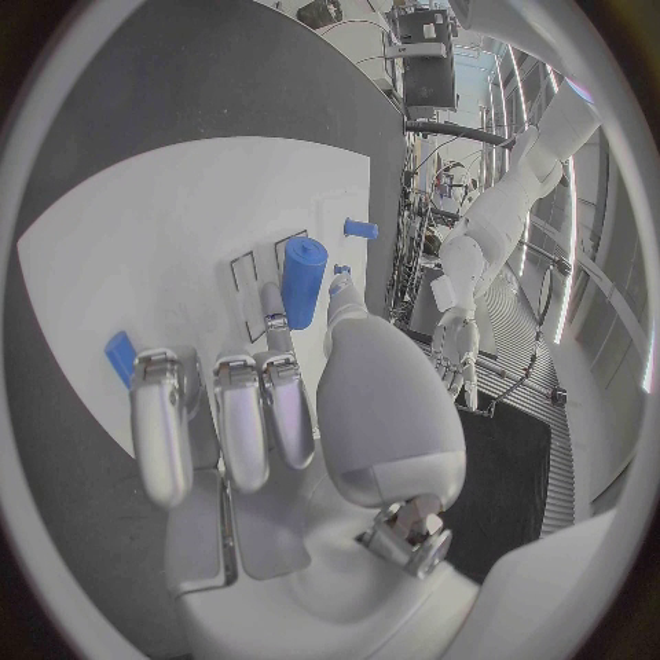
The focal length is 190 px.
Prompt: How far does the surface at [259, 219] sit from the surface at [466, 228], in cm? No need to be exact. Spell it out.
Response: thirty-seven centimetres

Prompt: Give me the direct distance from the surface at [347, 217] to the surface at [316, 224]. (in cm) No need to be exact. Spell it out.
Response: seven centimetres

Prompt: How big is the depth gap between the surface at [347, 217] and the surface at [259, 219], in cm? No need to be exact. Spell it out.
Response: eleven centimetres

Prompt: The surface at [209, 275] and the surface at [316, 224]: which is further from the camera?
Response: the surface at [316, 224]

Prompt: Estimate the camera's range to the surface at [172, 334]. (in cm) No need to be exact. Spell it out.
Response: nine centimetres

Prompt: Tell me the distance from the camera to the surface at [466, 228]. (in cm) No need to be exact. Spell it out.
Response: twenty-eight centimetres

